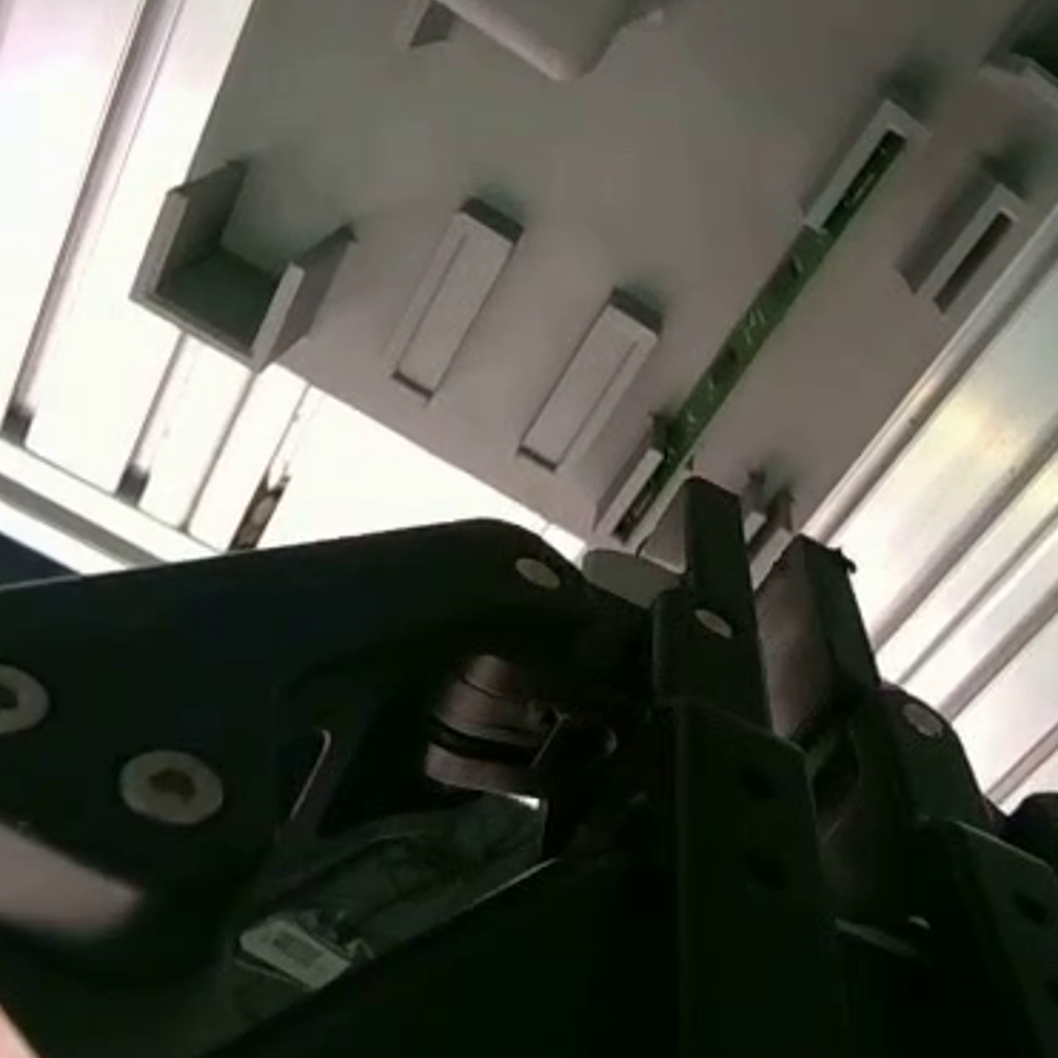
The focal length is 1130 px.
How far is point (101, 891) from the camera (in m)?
0.067
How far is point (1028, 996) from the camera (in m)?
0.083
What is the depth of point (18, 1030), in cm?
6.6
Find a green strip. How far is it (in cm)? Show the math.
Location: (808, 252)
Edge pixels: (615, 531), (890, 134)
Apparent span = sqrt((890 - 615)**2 + (531 - 134)**2) = 483 px
Physical span ~ 13.5 cm
Depth = focal length * physical span / apparent span = 1130 * 13.5 / 483 = 31.6 cm
